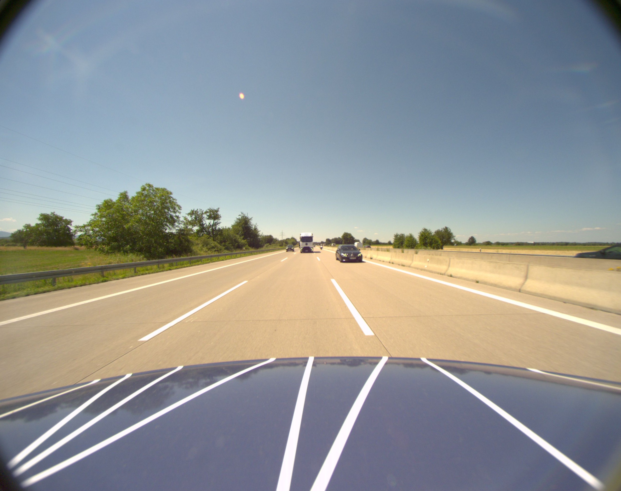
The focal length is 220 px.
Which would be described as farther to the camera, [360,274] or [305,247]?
[305,247]

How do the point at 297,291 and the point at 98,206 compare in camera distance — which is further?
the point at 98,206

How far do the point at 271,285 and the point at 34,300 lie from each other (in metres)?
7.92

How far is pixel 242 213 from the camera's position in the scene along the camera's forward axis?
70.3 m

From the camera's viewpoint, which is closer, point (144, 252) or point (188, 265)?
point (188, 265)

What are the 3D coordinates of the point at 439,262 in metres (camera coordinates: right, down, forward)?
(6.19, 0.72, 10.55)

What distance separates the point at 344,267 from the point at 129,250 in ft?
83.0

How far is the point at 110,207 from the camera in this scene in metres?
27.5

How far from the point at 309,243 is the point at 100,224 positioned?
1149 inches

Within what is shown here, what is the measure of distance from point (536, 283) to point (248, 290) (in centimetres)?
887

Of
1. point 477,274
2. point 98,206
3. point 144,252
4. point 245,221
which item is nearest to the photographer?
point 477,274

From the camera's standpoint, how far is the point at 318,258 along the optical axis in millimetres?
25976

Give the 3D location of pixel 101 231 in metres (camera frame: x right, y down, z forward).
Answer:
(-25.33, -1.98, 26.23)

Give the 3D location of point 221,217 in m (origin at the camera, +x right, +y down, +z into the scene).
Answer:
(-20.90, -7.03, 50.82)

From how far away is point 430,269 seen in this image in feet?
36.8

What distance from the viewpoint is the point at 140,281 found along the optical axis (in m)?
11.0

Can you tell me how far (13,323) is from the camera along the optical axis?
5143 mm

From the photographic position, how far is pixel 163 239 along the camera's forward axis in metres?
29.7

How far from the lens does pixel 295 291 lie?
25.5ft

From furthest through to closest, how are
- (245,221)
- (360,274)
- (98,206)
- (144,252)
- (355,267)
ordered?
1. (245,221)
2. (98,206)
3. (144,252)
4. (355,267)
5. (360,274)

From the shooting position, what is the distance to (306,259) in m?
23.5

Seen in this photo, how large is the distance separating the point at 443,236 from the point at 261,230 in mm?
61274

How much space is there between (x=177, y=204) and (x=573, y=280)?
116ft
